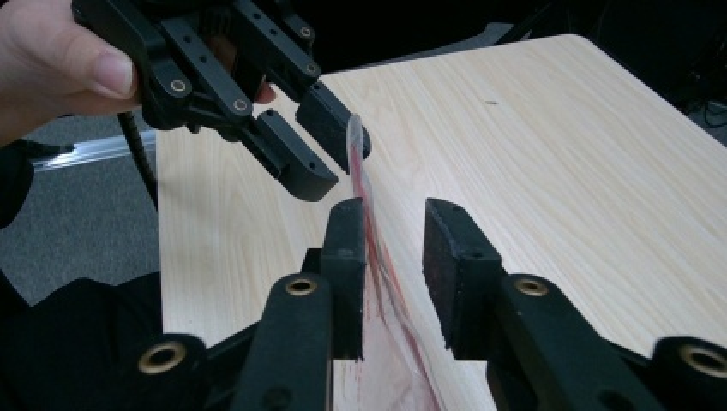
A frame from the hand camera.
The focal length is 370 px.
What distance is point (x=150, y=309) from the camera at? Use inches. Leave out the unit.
13.9

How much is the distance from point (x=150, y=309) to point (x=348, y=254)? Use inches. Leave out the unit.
14.0

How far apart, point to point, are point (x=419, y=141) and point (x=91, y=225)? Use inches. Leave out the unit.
41.1

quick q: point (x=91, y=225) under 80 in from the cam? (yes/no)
Yes

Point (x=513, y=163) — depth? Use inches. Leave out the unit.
15.3

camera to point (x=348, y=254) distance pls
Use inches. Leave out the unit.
2.9

